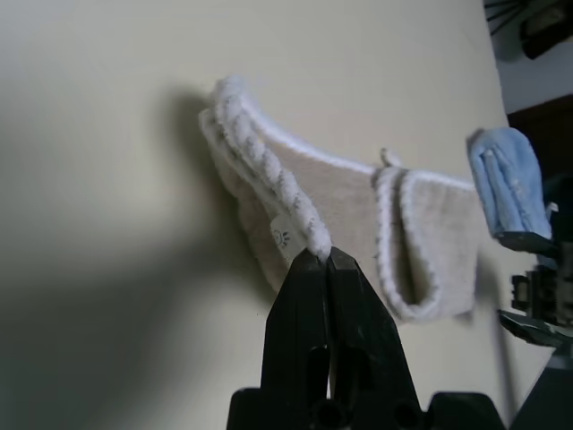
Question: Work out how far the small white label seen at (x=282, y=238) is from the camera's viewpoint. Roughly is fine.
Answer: About 0.13 meters.

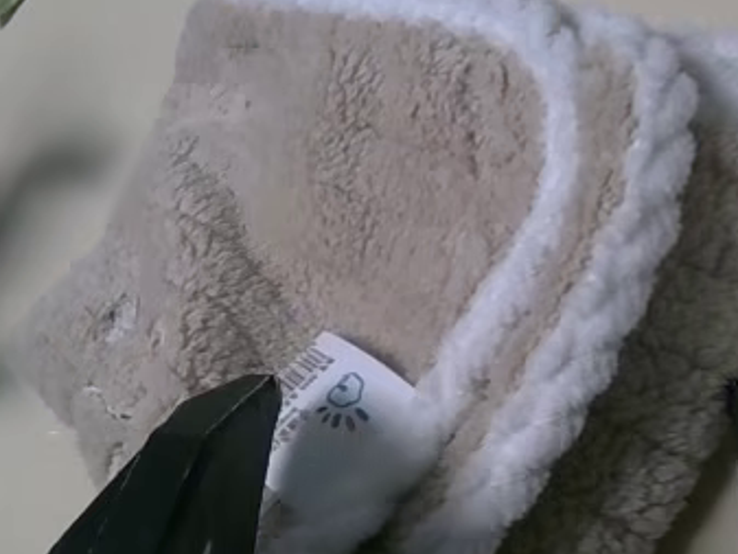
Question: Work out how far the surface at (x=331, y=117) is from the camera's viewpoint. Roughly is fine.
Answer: About 0.16 meters.

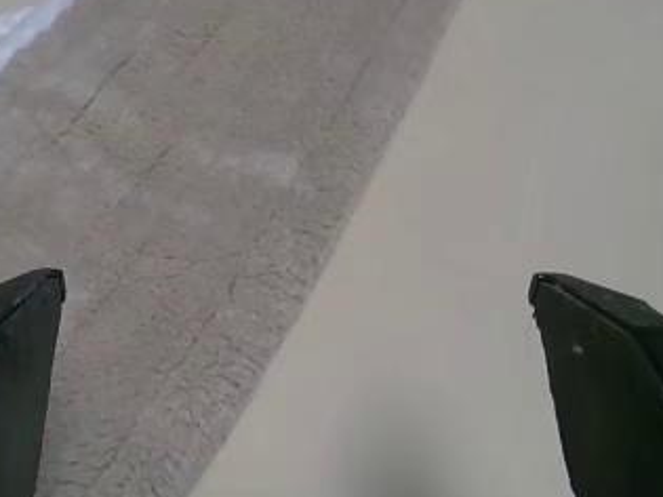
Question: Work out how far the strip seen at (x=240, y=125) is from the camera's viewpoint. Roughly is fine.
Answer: About 0.24 meters.

